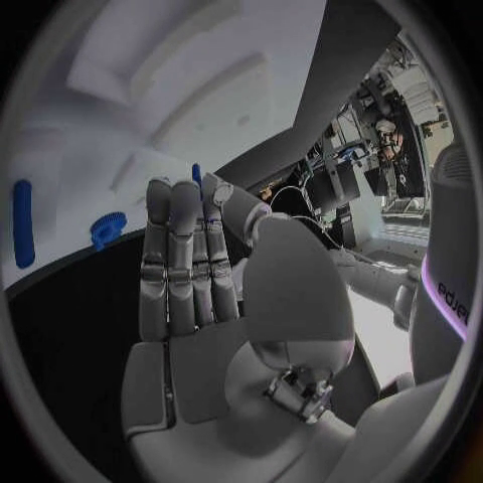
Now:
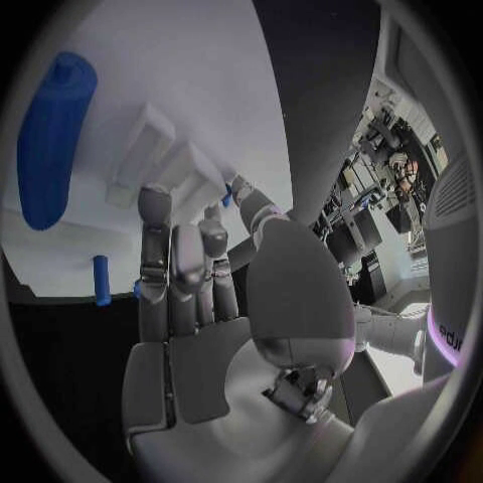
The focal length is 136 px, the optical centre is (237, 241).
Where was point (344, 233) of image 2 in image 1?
[325, 181]
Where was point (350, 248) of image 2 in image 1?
[328, 195]
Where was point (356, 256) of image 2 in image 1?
[333, 205]
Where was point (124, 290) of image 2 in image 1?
[81, 243]
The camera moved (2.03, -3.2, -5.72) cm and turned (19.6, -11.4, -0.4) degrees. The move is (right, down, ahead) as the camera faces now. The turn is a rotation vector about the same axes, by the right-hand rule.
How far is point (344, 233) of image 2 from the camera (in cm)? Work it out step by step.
Match in image 1: (325, 181)
Lens distortion: too large to triangulate
Depth ~ 95.0 cm
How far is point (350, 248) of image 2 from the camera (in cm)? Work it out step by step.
Match in image 1: (328, 195)
Lens distortion: too large to triangulate
Depth ~ 91.5 cm
